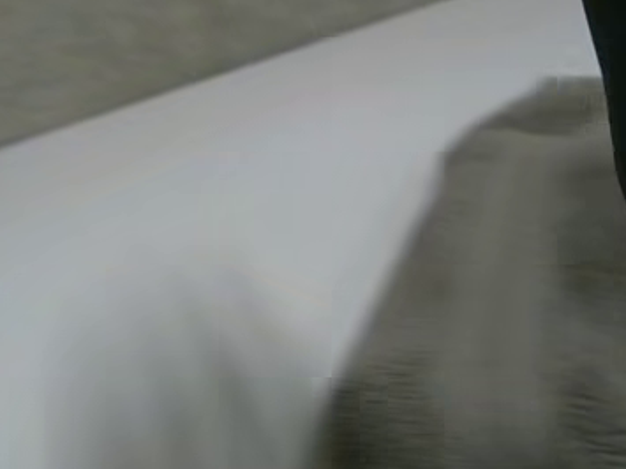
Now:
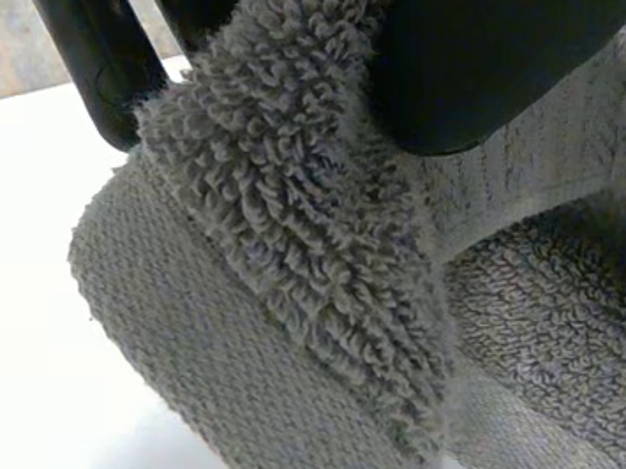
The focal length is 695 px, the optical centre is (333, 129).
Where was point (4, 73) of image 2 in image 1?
out of view
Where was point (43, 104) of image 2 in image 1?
out of view
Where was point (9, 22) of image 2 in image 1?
out of view
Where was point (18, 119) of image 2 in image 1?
out of view
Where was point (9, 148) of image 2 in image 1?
out of view
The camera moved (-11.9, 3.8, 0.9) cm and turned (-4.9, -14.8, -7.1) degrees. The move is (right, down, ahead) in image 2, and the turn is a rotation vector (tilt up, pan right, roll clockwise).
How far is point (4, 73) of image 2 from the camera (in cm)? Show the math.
In image 1: out of view, so can't triangulate
Depth by eye ≈ 63.9 cm
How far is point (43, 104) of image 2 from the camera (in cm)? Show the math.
In image 1: out of view, so can't triangulate
Depth by eye ≈ 61.0 cm
